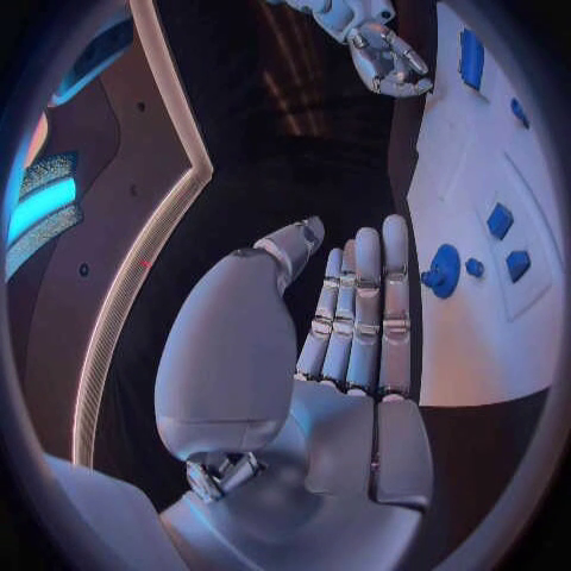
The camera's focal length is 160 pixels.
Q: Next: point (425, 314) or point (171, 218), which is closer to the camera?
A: Point (425, 314).
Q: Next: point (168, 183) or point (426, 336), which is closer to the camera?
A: Point (426, 336).
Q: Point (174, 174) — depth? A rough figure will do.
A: 1.2 m.
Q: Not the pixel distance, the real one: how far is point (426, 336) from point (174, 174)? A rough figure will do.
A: 2.0 m.
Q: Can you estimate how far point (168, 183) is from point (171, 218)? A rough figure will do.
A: 0.3 m.
